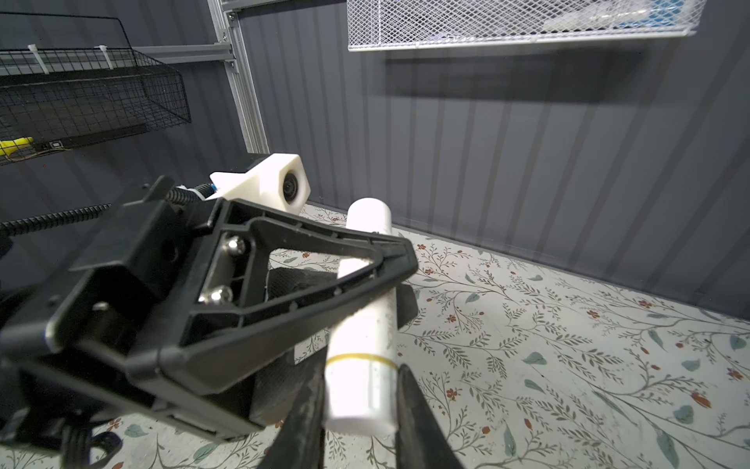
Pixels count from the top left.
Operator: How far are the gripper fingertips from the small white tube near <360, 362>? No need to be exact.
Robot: My estimate: 2 cm.
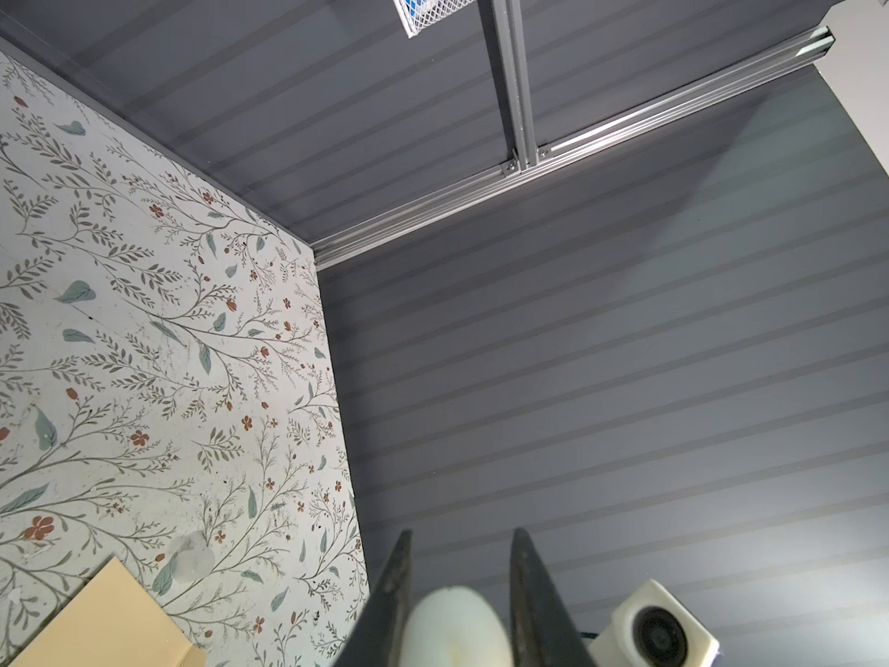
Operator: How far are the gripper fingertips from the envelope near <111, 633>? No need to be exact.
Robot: My estimate: 37 cm.
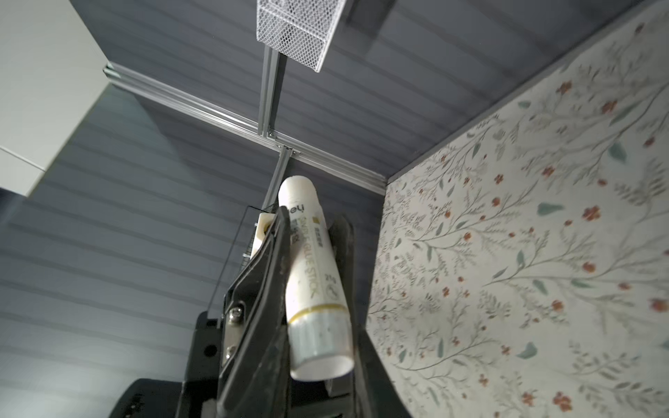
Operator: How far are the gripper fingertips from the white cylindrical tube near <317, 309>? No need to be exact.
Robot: My estimate: 2 cm.
